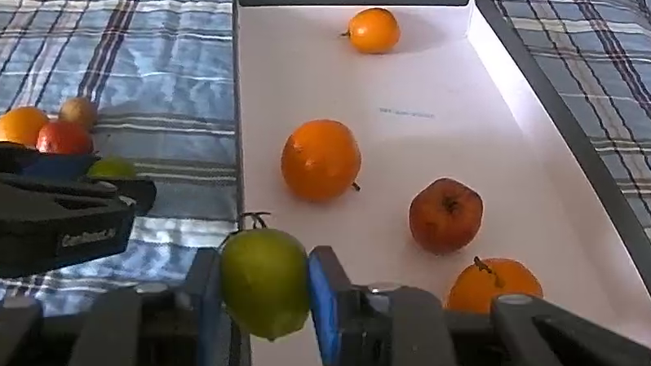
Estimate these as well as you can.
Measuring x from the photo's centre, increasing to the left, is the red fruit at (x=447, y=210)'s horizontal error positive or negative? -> negative
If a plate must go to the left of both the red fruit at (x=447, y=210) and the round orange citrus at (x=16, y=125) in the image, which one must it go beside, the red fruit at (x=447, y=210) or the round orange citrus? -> the round orange citrus
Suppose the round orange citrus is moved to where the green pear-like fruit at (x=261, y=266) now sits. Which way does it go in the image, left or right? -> right
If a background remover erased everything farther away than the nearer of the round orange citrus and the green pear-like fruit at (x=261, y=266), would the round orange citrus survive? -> no
